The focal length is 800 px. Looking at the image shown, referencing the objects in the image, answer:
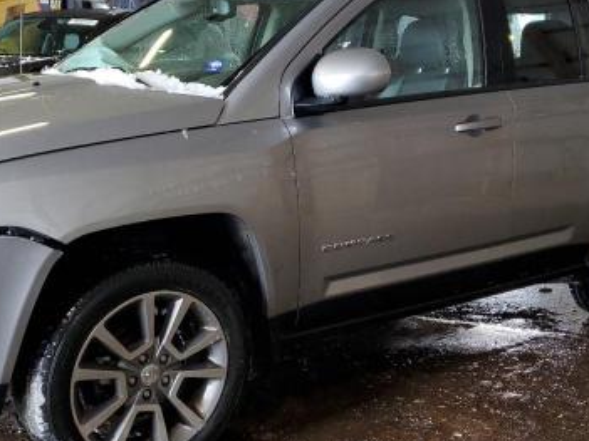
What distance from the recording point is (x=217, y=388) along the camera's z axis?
8.37ft

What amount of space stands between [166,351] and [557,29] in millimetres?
2260

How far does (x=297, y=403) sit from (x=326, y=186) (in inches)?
38.6

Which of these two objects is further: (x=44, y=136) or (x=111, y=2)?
(x=111, y=2)

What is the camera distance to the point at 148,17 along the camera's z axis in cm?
343

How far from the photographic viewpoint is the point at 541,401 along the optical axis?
327 centimetres

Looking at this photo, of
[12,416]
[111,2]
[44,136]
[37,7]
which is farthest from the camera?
[111,2]

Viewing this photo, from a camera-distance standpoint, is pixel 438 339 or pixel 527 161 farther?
pixel 438 339

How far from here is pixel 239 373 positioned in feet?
8.45

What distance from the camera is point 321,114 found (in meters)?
2.64

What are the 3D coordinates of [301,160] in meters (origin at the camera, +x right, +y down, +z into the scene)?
(0.02, -0.19, 2.56)

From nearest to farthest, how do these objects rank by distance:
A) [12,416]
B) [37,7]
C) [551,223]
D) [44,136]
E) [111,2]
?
[44,136]
[12,416]
[551,223]
[37,7]
[111,2]

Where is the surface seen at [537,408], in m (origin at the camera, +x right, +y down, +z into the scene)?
(0.94, 0.73, 3.21)

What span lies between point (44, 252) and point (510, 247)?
199cm

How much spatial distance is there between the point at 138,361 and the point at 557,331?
8.29ft

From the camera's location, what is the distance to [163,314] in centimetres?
243

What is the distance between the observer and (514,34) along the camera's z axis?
333 centimetres

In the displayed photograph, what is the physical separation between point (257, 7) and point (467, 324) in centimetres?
207

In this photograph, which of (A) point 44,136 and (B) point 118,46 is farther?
(B) point 118,46

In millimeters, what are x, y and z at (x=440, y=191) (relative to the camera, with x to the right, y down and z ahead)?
(529, -105, 2973)

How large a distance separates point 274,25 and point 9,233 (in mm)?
1261

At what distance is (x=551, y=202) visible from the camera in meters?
3.43

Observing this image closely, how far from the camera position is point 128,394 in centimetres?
239
